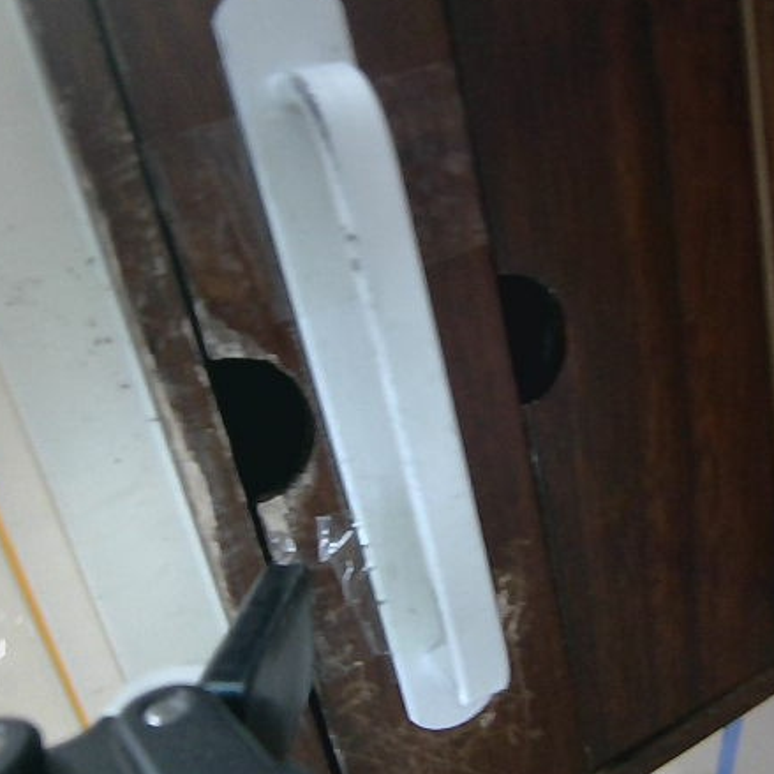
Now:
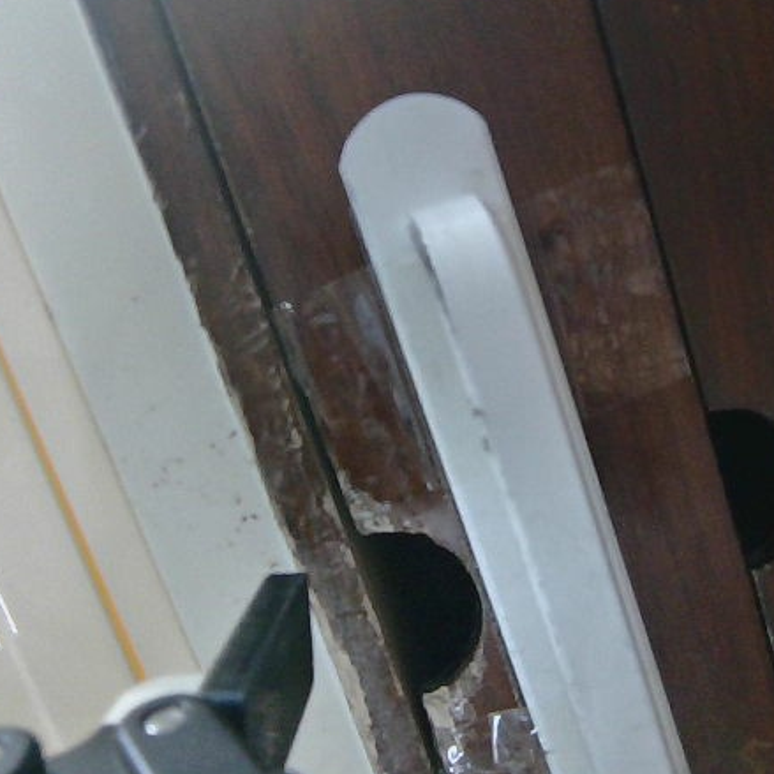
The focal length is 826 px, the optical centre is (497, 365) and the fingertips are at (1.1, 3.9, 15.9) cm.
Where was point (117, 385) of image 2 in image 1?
out of view
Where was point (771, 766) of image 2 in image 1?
[528, 558]
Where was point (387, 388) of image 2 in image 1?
[243, 228]
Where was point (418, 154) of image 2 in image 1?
[285, 23]
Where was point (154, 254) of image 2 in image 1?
[21, 79]
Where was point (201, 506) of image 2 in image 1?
[56, 327]
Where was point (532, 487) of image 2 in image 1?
[392, 303]
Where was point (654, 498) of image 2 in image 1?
[456, 341]
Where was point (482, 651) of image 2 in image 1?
[314, 464]
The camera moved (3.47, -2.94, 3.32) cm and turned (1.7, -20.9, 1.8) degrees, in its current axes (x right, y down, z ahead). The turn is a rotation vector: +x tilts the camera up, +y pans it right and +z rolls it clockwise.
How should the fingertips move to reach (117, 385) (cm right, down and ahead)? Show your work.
Match in image 1: out of view, so can't triangulate
Depth ≈ 16.4 cm
Right of the camera = (x - centre x) × depth / focal length = (117 - 497) × 16.4 / 826 = -7.5 cm
Down from the camera = (y - centre y) × depth / focal length = (385 - 365) × 16.4 / 826 = 0.4 cm
Offset = (right, down, depth) - fingertips = (-7.5, 0.4, 16.4) - (1.1, 3.9, 15.9) = (-8.6, -3.5, 0.5) cm
If I closed now, would that point be between the fingertips? no
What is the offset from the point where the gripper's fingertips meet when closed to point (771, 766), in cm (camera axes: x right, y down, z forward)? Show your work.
Match in image 1: (528, 558)
Lens distortion: small
Corrected for the turn = (528, 558) rotated by (-1.7, 20.9, -1.8) degrees = (857, 596)
Shift in y = 596 - 766 = -170 px
Pixels from centre = 596 - 365 = 231 px
Depth = (focal length × move down - pixels from centre × move ahead) / shift = (826 × (-2.94) - 231 × 3.32) / (-170) = (-2428.44 - 766.92) / (-170) = -3195.36 / (-170) = 18.8 cm
Right of the camera = (x - centre x) × depth / focal length = (771 - 497) × 18.8 / 826 = 6.2 cm
Down from the camera = (y - centre y) × depth / focal length = (766 - 365) × 18.8 / 826 = 9.1 cm
Offset = (right, down, depth) - fingertips = (6.2, 9.1, 18.8) - (1.1, 3.9, 15.9) = (5.1, 5.2, 2.9) cm
If I closed now, would that point be between the fingertips? no
